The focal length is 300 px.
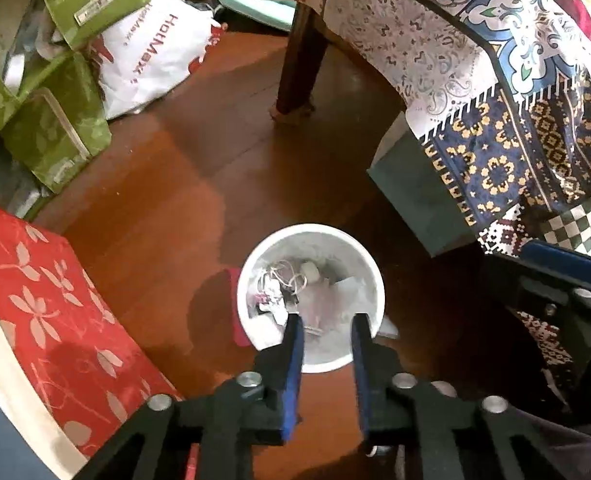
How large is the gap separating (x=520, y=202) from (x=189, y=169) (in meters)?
0.573

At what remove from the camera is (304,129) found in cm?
63.2

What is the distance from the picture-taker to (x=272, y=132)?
619 mm

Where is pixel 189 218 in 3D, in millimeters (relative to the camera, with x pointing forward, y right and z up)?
(554, -207, 42)

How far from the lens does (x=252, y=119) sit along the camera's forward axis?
2.032ft

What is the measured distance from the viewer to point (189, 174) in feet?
1.882

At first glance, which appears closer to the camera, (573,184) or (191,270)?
(573,184)

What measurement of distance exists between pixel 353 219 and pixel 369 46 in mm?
365

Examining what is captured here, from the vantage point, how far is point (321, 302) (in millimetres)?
518

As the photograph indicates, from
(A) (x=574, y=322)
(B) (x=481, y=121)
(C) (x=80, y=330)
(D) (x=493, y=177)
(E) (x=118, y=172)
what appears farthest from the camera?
(E) (x=118, y=172)

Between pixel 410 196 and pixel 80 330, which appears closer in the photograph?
pixel 80 330

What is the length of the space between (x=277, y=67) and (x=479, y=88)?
595 mm

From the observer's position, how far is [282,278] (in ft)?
1.706

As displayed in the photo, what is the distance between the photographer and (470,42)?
183 mm

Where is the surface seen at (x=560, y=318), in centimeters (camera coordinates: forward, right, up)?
(6.7, 8.7, -2.6)

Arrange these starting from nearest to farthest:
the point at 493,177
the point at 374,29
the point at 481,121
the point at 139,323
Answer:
the point at 481,121 → the point at 493,177 → the point at 374,29 → the point at 139,323

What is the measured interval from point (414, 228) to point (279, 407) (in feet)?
1.933

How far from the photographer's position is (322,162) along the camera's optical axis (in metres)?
0.619

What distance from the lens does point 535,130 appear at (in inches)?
8.23

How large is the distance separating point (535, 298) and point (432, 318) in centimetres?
55.2

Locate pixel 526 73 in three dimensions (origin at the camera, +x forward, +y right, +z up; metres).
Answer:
(0.178, 0.204, 0.157)

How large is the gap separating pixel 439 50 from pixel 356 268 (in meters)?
0.297

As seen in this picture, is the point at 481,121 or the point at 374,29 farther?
the point at 374,29
